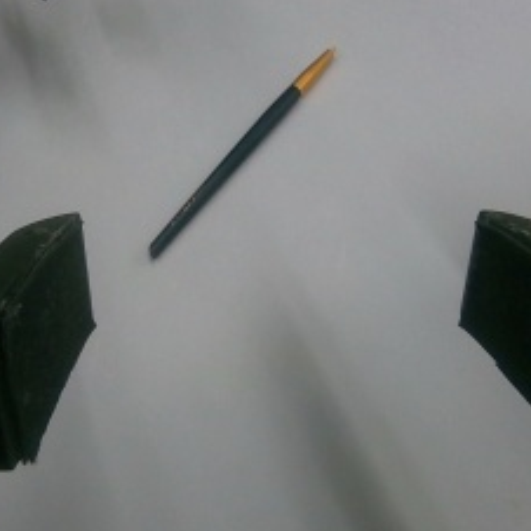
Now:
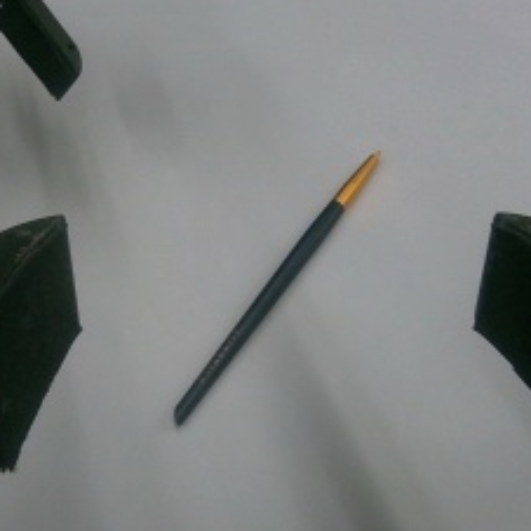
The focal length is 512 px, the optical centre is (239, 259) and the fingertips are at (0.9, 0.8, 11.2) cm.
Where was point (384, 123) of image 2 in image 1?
[339, 22]
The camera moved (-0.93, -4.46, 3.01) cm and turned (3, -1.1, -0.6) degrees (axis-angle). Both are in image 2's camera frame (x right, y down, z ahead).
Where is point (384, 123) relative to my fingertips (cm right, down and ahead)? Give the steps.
Same point in image 1: (339, 22)
Lens distortion: small
With the camera's turn undone = (339, 22) rotated by (-3, 1.1, 0.6) degrees = (349, 54)
Disparity in y = 54 − 123 = -69 px
Pixels from centre = 54 − 259 = -205 px
Depth = (focal length × move down − pixels from centre × move ahead) / disparity = (512 × (-4.46) − (-205) × 3.01) / (-69) = (-2283.52 − (-617.05)) / (-69) = -1666.47 / (-69) = 24.2 cm
Right of the camera = (x − centre x) × depth / focal length = (384 − 239) × 24.2 / 512 = 6.9 cm
Down from the camera = (y − centre y) × depth / focal length = (123 − 259) × 24.2 / 512 = -6.4 cm
Offset = (right, down, depth) − fingertips = (6.9, -6.4, 24.2) − (0.9, 0.8, 11.2) = (6.0, -7.2, 13.0) cm
Between the fingers? no
